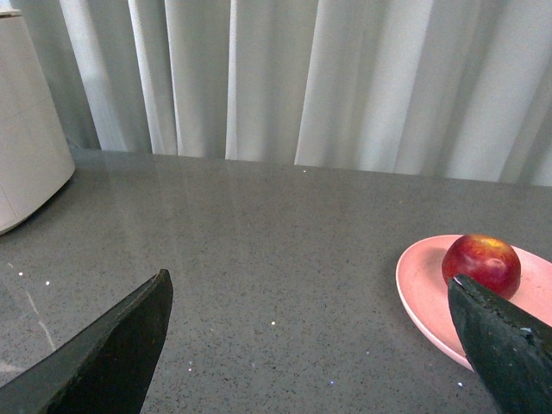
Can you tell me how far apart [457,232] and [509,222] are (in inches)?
4.05

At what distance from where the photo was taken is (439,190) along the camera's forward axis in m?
0.667

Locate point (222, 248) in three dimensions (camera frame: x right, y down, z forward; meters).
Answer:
(-0.078, 0.054, 0.505)

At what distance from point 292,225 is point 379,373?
0.896 feet

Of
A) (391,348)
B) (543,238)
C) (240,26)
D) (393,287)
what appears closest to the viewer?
(391,348)

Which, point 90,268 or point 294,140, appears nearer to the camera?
point 90,268

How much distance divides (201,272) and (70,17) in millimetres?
559

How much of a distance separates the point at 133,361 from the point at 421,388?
12.67 inches

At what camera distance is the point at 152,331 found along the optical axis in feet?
0.287

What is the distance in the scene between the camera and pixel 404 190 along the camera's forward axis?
2.190 feet

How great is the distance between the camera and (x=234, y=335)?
0.371 m

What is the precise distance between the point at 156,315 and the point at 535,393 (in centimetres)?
8.8

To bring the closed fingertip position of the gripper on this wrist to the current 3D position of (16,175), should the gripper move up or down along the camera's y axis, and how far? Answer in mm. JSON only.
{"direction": "up", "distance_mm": 77}

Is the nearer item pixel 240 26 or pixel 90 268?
pixel 90 268

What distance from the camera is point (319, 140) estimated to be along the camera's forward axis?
0.708 m

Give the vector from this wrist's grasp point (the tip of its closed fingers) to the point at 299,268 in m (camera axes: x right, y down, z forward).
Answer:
(0.024, 0.055, 0.365)

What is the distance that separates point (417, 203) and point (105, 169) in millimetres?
645

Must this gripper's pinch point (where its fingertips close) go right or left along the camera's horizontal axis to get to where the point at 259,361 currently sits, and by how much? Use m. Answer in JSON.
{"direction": "left", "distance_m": 0.025}

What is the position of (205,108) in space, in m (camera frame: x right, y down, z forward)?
(-0.146, -0.218, 0.722)

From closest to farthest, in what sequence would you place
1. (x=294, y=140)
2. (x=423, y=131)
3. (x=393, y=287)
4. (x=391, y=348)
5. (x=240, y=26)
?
(x=391, y=348)
(x=393, y=287)
(x=240, y=26)
(x=423, y=131)
(x=294, y=140)

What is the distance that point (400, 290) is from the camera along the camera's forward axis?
1.296ft

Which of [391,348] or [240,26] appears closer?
[391,348]

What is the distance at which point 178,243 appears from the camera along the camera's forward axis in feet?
1.689

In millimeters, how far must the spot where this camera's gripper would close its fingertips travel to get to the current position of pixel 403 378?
289

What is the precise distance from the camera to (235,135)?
0.731 meters

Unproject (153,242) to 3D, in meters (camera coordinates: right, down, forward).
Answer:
(-0.184, 0.046, 0.517)

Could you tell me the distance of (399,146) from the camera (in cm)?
68.3
